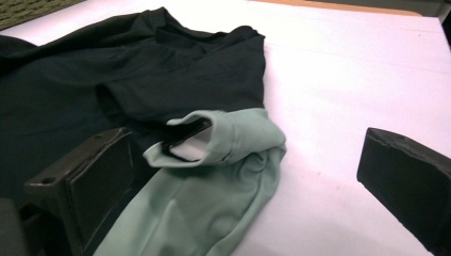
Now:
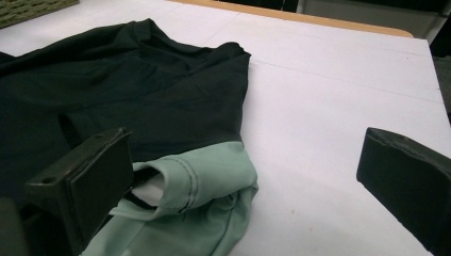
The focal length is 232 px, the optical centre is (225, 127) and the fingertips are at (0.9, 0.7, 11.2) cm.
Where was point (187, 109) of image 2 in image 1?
[212, 83]
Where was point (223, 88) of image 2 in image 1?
[243, 64]
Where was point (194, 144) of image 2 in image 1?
[224, 109]
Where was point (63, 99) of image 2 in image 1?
[90, 80]
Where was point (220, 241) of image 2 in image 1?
[254, 197]
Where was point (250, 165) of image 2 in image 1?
[278, 128]
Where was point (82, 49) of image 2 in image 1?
[102, 37]
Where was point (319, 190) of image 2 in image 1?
[342, 154]
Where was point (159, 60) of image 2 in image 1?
[175, 45]
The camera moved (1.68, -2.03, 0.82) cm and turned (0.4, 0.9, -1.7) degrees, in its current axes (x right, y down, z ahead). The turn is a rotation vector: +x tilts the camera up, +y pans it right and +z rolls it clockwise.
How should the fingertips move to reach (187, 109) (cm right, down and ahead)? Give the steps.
In image 1: (212, 83)
Lens distortion: small
With the camera's turn undone = (212, 83) rotated by (-0.4, -0.9, 1.7) degrees = (210, 84)
Parallax in y = 84 - 109 = -25 px
Pixels from centre = 84 - 127 = -43 px
Depth = (focal length × move down - pixels from centre × move ahead) / parallax = (232 × (-2.03) - (-43) × 0.82) / (-25) = (-470.96 - (-35.26)) / (-25) = -435.7 / (-25) = 17.4 cm
Right of the camera = (x - centre x) × depth / focal length = (187 - 225) × 17.4 / 232 = -2.8 cm
Down from the camera = (y - centre y) × depth / focal length = (109 - 127) × 17.4 / 232 = -1.3 cm
From the fingertips = (right, down, depth) - fingertips = (-2.8, -1.3, 17.4) - (0.9, 0.7, 11.2) = (-3.7, -2.0, 6.2) cm
Between the fingers? no
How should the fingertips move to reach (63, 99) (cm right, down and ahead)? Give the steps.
In image 1: (90, 80)
Lens distortion: small
With the camera's turn undone = (90, 80) rotated by (-0.4, -0.9, 1.7) degrees = (87, 77)
Parallax in x = 87 - 63 = 24 px
Pixels from centre = 87 - 225 = -138 px
Depth = (focal length × move right - pixels from centre × move ahead) / parallax = (232 × 1.68 - (-138) × 0.82) / 24 = (389.76 - (-113.16)) / 24 = 502.92 / 24 = 21.0 cm
Right of the camera ≈ -14.8 cm
Down from the camera ≈ -2.6 cm
From the fingertips = (right, down, depth) - fingertips = (-14.8, -2.6, 21.0) - (0.9, 0.7, 11.2) = (-15.7, -3.3, 9.8) cm
Between the fingers? no
